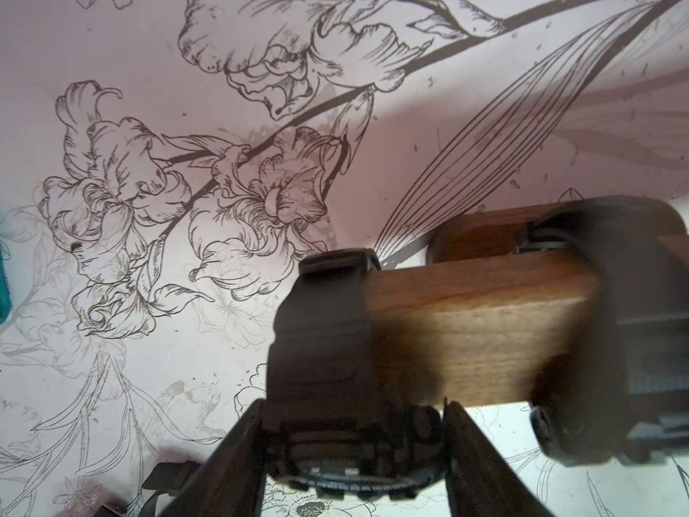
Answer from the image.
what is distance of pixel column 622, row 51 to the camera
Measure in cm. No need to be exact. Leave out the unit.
13
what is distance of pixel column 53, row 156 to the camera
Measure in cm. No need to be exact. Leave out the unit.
17
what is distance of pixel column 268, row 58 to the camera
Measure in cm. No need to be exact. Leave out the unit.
15
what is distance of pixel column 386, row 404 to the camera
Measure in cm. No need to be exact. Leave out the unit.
8
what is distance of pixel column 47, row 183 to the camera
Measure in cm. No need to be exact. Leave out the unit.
17
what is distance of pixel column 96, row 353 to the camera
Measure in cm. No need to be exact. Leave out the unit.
20
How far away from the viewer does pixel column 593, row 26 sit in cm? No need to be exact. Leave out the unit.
13
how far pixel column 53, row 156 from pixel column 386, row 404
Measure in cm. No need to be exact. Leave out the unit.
22
